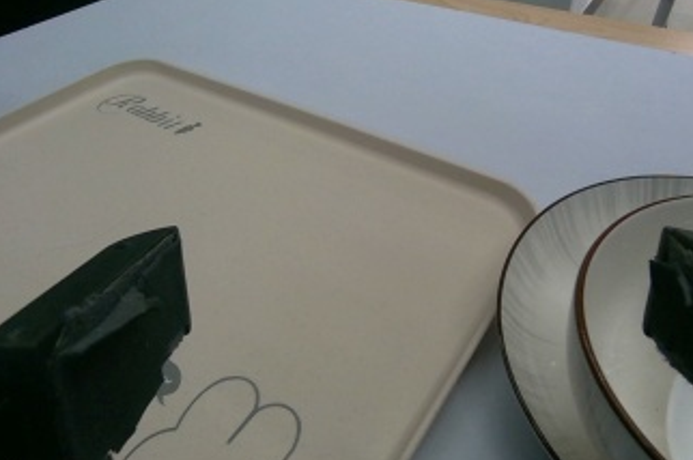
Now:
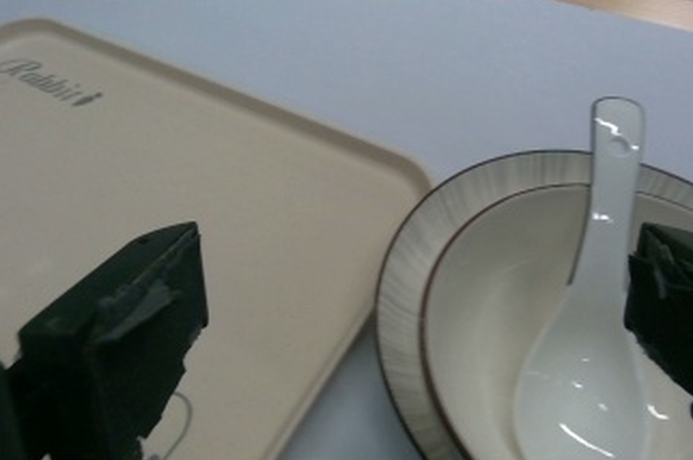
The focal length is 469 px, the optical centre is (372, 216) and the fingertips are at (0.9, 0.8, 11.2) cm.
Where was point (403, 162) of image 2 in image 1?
[501, 188]
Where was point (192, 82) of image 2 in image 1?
[286, 113]
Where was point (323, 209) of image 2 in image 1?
[423, 232]
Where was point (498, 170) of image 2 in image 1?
[607, 193]
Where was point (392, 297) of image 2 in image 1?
[514, 316]
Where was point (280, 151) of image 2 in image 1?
[375, 176]
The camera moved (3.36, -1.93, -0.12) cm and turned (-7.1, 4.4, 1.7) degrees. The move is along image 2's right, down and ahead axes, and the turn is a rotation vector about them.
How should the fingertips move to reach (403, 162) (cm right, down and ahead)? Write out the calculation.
In image 1: (501, 188)
Lens distortion: small
Corrected for the turn = (501, 188) rotated by (7.1, -4.4, -1.7) degrees = (463, 127)
Parallax in x = 463 - 403 = 60 px
Pixels from centre = 463 - 372 = 91 px
Depth = (focal length * move right - pixels from centre * move ahead) / parallax = (469 * 3.36 - 91 * (-0.12)) / 60 = (1575.84 - (-10.92)) / 60 = 1586.76 / 60 = 26.4 cm
Right of the camera = (x - centre x) * depth / focal length = (403 - 372) * 26.4 / 469 = 1.7 cm
Down from the camera = (y - centre y) * depth / focal length = (162 - 216) * 26.4 / 469 = -3.0 cm
From the fingertips = (right, down, depth) - fingertips = (1.7, -3.0, 26.4) - (0.9, 0.8, 11.2) = (0.8, -3.8, 15.2) cm
Between the fingers? no
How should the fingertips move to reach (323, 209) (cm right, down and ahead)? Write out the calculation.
In image 1: (423, 232)
Lens distortion: small
Corrected for the turn = (423, 232) rotated by (7.1, -4.4, -1.7) degrees = (386, 173)
Parallax in x = 386 - 323 = 63 px
Pixels from centre = 386 - 372 = 14 px
Depth = (focal length * move right - pixels from centre * move ahead) / parallax = (469 * 3.36 - 14 * (-0.12)) / 63 = (1575.84 - (-1.68)) / 63 = 1577.52 / 63 = 25.0 cm
Right of the camera = (x - centre x) * depth / focal length = (323 - 372) * 25.0 / 469 = -2.6 cm
Down from the camera = (y - centre y) * depth / focal length = (209 - 216) * 25.0 / 469 = -0.4 cm
From the fingertips = (right, down, depth) - fingertips = (-2.6, -0.4, 25.0) - (0.9, 0.8, 11.2) = (-3.5, -1.2, 13.8) cm
Between the fingers? no
